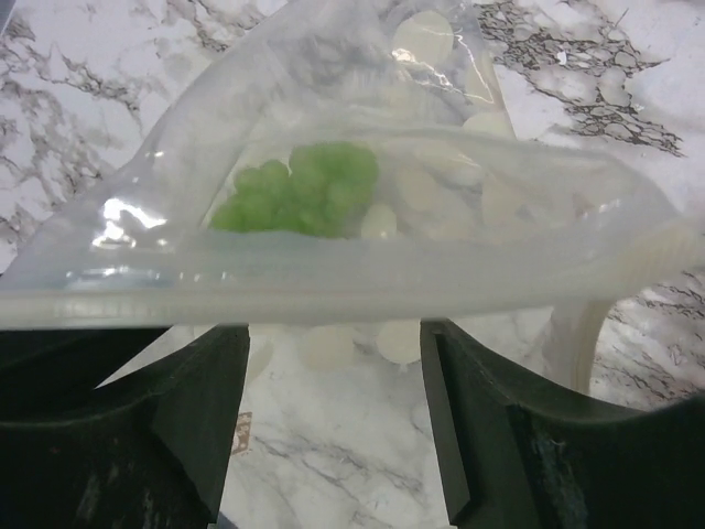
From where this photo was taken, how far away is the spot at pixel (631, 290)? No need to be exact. 10in
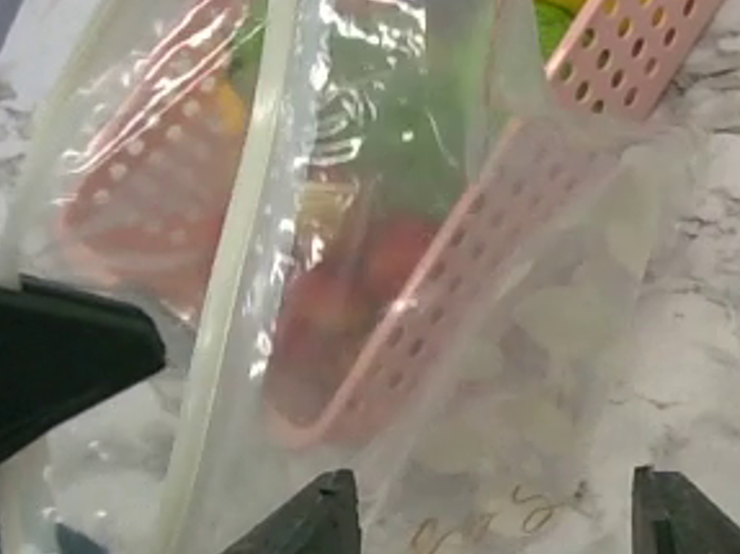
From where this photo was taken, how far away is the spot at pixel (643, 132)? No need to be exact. 17in
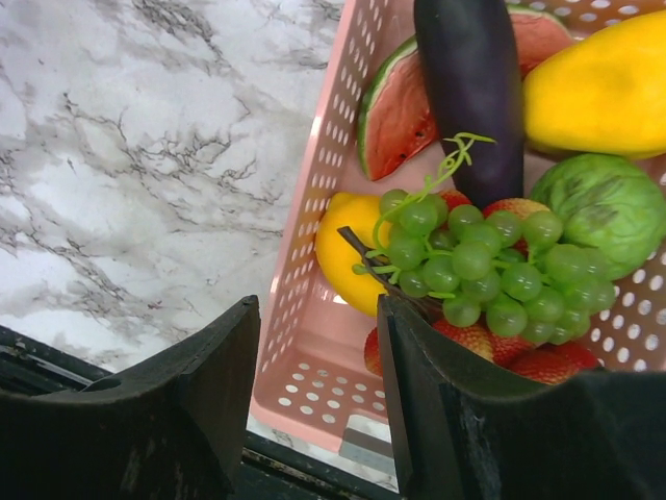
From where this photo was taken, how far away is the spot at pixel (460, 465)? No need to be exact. 2in
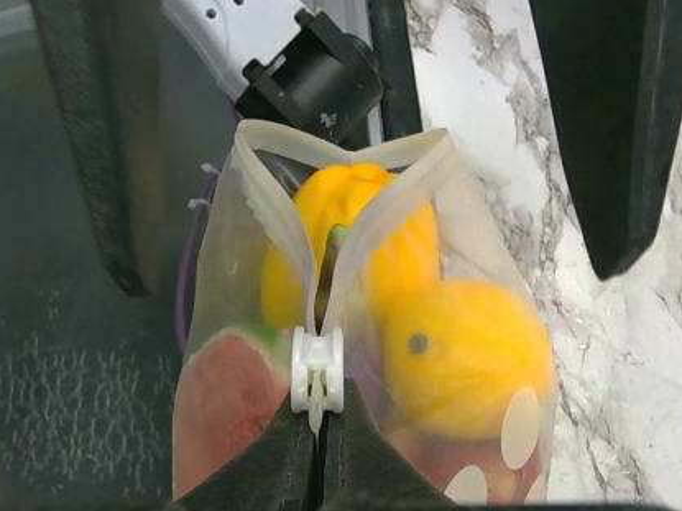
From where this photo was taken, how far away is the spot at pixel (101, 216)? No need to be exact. 3in
